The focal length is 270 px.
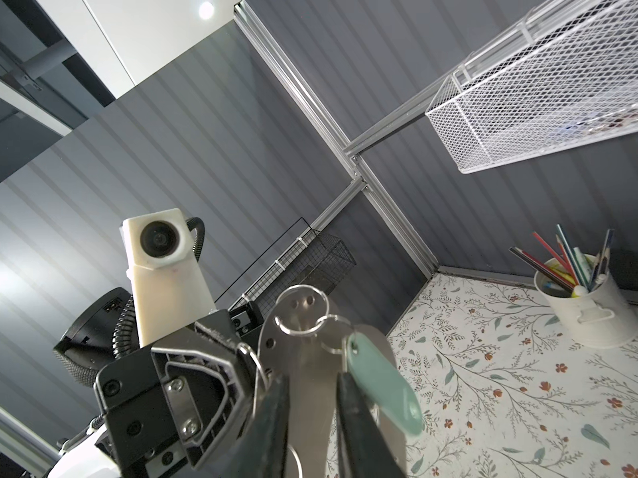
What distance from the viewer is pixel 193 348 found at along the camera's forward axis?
129 millimetres

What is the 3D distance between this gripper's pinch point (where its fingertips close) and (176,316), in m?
0.12

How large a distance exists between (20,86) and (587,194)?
3031mm

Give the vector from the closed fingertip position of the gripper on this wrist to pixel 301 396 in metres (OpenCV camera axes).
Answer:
(-0.004, 0.008, 0.008)

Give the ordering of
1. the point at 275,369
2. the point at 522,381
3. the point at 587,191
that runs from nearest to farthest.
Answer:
1. the point at 275,369
2. the point at 587,191
3. the point at 522,381

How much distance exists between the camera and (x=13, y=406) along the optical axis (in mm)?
581

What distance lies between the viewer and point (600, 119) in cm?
27.0

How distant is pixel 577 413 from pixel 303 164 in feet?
2.39

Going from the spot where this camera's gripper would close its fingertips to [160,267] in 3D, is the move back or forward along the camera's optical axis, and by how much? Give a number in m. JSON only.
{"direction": "forward", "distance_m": 0.074}

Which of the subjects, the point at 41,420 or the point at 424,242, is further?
the point at 424,242

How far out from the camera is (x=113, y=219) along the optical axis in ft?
2.09

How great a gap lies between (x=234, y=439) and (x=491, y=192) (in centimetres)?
62.6

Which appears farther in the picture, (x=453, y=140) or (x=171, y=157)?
(x=171, y=157)

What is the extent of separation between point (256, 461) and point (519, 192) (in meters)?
0.62

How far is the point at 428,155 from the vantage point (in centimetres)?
62.6

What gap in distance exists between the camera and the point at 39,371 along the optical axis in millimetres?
595

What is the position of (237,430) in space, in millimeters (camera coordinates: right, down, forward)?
(-36, 79, 119)

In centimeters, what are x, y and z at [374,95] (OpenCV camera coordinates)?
(12.7, -31.1, 61.5)

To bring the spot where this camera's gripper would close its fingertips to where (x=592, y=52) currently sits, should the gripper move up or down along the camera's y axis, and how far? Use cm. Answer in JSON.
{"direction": "up", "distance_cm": 22.3}

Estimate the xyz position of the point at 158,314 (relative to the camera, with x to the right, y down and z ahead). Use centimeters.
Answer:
(-10.4, 4.5, 17.2)

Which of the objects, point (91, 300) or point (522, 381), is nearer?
point (522, 381)

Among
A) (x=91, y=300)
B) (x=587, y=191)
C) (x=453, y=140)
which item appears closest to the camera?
(x=453, y=140)

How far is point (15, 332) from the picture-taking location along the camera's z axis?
0.58 meters

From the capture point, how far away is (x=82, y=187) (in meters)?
0.62

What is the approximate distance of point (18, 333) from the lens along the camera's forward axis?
0.58 metres

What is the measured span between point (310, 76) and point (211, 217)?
45.5cm

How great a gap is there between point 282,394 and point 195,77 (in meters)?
0.82
